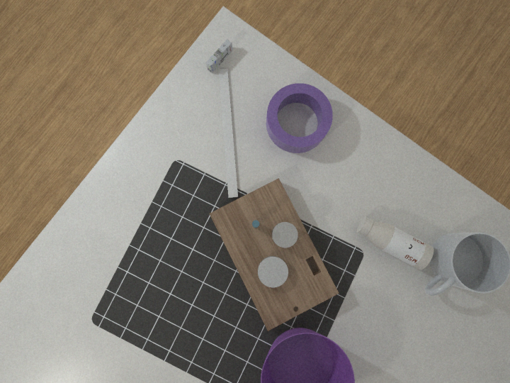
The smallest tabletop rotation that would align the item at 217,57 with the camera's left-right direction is 50 deg.
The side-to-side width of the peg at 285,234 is 1.6 inches.
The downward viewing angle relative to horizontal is 84 deg.
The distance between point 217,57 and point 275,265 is 14.7 inches.
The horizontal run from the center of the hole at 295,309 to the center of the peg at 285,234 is 4.8 inches.
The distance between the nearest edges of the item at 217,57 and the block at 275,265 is 9.1 inches.
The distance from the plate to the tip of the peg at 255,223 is 2.3 inches.
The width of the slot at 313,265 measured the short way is 0.5 inches.
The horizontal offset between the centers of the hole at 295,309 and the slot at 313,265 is 3.0 inches.
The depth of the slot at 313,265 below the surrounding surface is 1.0 inches.
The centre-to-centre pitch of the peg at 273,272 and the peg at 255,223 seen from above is 3.2 inches.
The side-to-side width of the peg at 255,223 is 0.4 inches.
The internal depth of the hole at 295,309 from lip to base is 0.3 inches.
